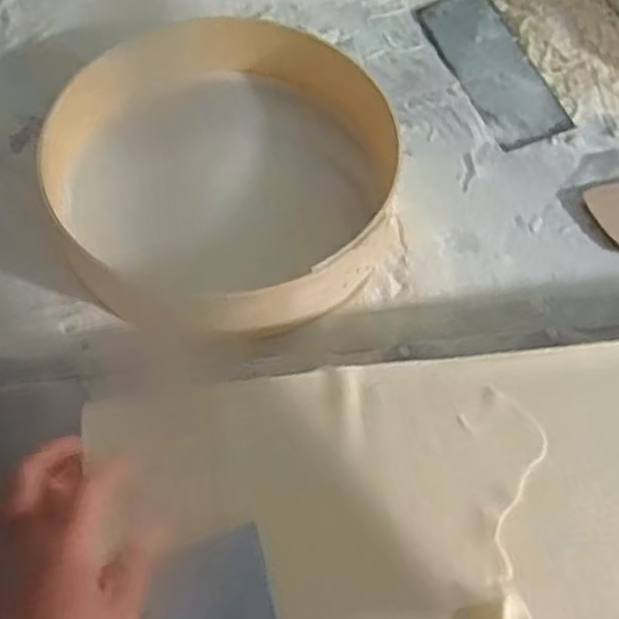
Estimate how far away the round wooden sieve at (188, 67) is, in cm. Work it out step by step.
Endpoints: (37, 173), (400, 173)
Real span ~ 31.4 cm
Span in the image = 400 - 37 = 363 px
Focal length ~ 740 px
Distance from the camera = focal length * real span / span in the image = 740 * 31.4 / 363 = 64.0 cm
